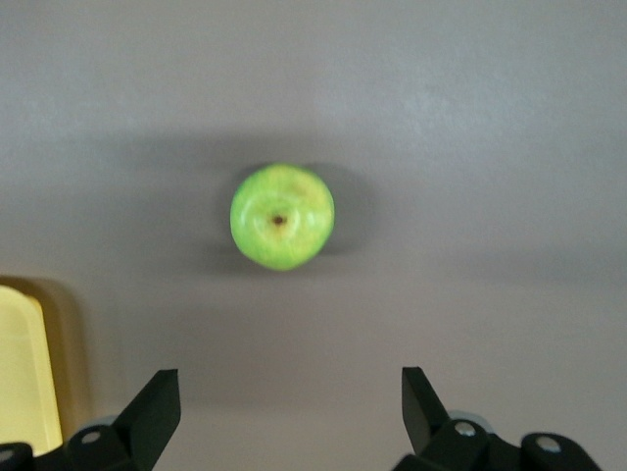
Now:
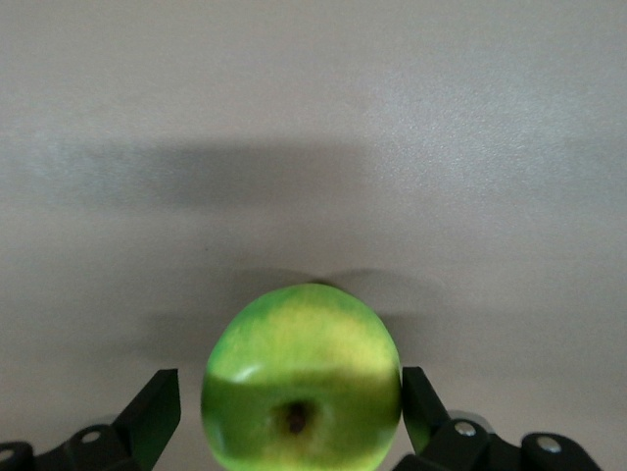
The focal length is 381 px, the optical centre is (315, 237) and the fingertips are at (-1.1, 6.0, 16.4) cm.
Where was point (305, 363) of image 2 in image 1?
[283, 189]
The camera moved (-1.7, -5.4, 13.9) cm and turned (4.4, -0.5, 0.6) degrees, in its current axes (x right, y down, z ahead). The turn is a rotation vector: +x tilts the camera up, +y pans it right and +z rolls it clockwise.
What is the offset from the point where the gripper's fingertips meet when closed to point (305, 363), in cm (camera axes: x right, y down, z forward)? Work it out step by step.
In image 1: (283, 189)
Lens distortion: small
With the camera's turn undone = (283, 189) rotated by (-4.4, 0.5, -0.6) degrees = (286, 219)
Disparity in y = 219 - 363 = -144 px
Pixels from centre = 219 - 237 = -18 px
Depth = (focal length * move down - pixels from centre * move ahead) / disparity = (381 * (-5.4) - (-18) * 13.9) / (-144) = (-2057.4 - (-250.2)) / (-144) = -1807.2 / (-144) = 12.6 cm
Right of the camera = (x - centre x) * depth / focal length = (305 - 315) * 12.6 / 381 = -0.3 cm
Down from the camera = (y - centre y) * depth / focal length = (363 - 237) * 12.6 / 381 = 4.2 cm
From the fingertips = (right, down, depth) - fingertips = (-0.3, 4.2, 12.6) - (-1.1, 6.0, 16.4) = (0.8, -1.8, -3.8) cm
Between the fingers? no
